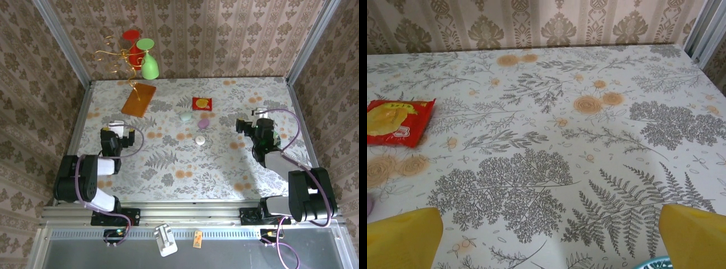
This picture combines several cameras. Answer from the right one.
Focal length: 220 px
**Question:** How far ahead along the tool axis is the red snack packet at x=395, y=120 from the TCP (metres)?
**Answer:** 0.197 metres.

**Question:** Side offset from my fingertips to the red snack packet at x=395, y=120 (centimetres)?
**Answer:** 20.0 centimetres to the left.

